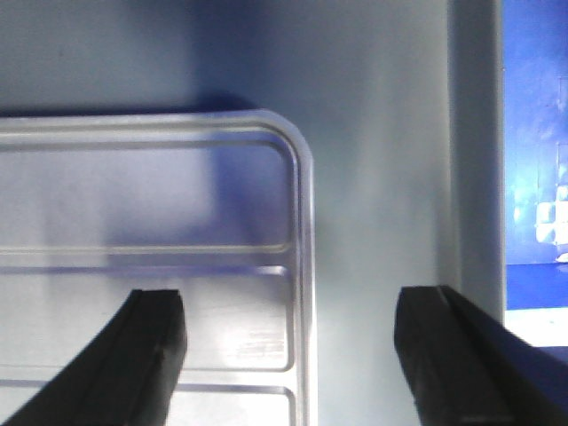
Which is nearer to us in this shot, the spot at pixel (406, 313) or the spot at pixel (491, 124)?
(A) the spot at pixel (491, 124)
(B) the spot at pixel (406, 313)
(B)
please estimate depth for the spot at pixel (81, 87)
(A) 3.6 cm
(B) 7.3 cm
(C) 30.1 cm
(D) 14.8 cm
(D)
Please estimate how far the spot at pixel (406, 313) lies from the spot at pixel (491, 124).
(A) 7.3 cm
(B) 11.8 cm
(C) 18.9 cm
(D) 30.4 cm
(A)
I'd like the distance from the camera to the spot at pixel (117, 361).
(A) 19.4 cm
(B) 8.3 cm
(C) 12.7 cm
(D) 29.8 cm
(B)
